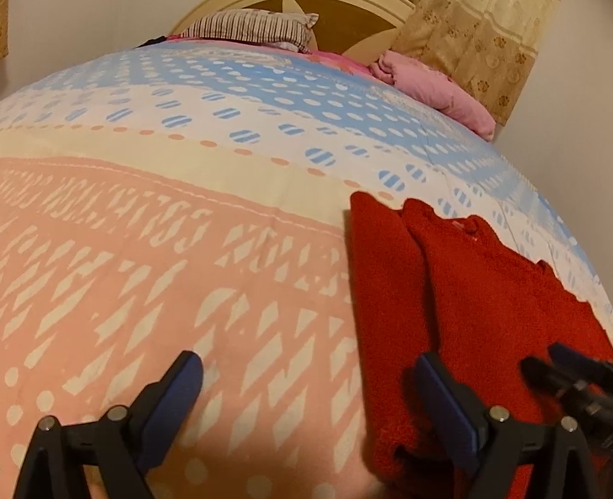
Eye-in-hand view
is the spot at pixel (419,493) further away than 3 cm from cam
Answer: yes
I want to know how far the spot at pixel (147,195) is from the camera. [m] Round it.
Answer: 0.16 m
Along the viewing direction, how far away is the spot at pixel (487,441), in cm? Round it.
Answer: 6 cm
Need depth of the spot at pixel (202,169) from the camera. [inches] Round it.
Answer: 8 in
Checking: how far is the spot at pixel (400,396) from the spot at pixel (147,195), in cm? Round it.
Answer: 18 cm
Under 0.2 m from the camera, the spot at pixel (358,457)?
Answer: yes
